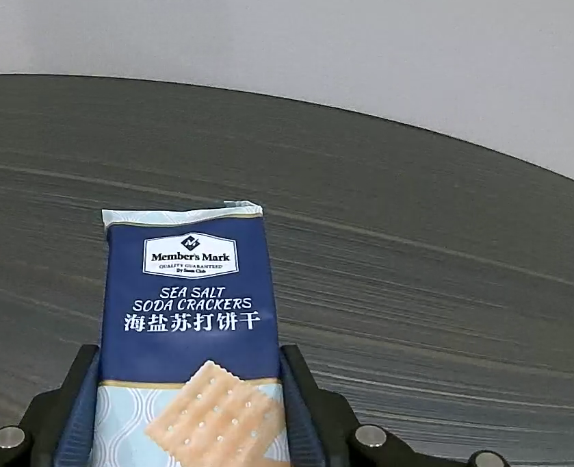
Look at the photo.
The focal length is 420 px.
Estimate the distance from the camera to the spot at pixel <113, 394>.
A. 0.097 m
B. 0.201 m
A.
Estimate the distance from the camera to the spot at pixel <278, 159>.
A. 1.297 m
B. 0.143 m
C. 0.298 m
D. 0.621 m
C.
need distance the spot at pixel <218, 141> to the spot at pixel <310, 342>
A. 0.170 m
B. 0.289 m
A.
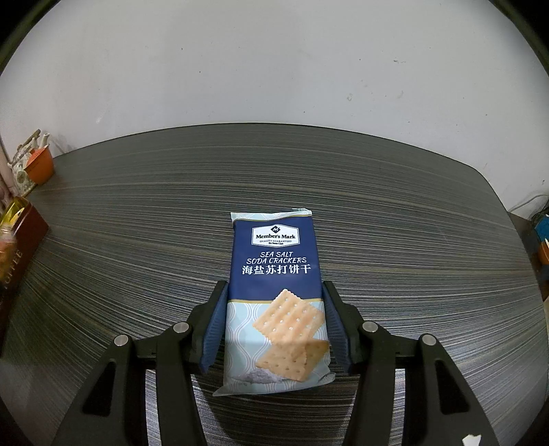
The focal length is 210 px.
Estimate the distance from the camera to the spot at pixel <325, 86>.
A. 0.340 m
B. 0.167 m
C. 0.238 m
C.
Estimate the distance from the camera to the spot at pixel <366, 70>.
A. 0.206 m
B. 0.050 m
C. 0.025 m
D. 0.101 m
A.
need distance the spot at pixel <323, 90> to the spot at pixel <366, 70>
A. 0.249 m
B. 0.134 m
C. 0.072 m
D. 0.039 m
C.
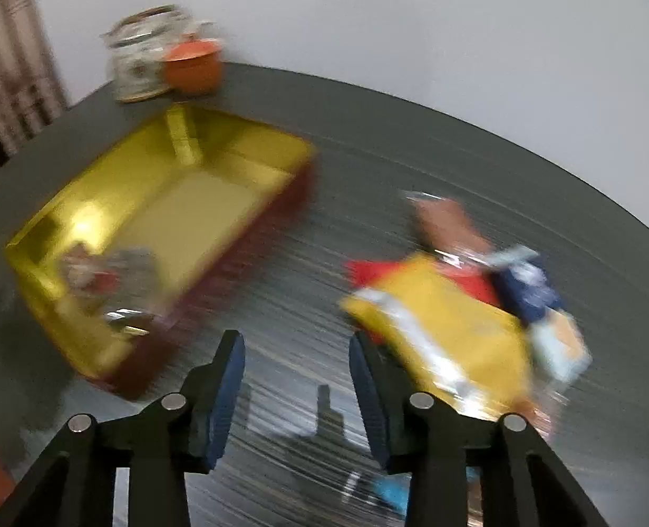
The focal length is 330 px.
Estimate the distance from the camera to the spot at pixel <174, 175>.
A. 0.177 m
B. 0.278 m
B.
Estimate the distance from the camera to the spot at pixel <534, 305>.
A. 0.204 m
B. 0.141 m
C. 0.297 m
A.
need distance the spot at pixel <245, 27> to the spot at pixel <534, 305>
A. 0.508 m
B. 0.239 m
C. 0.349 m
D. 0.741 m
A.
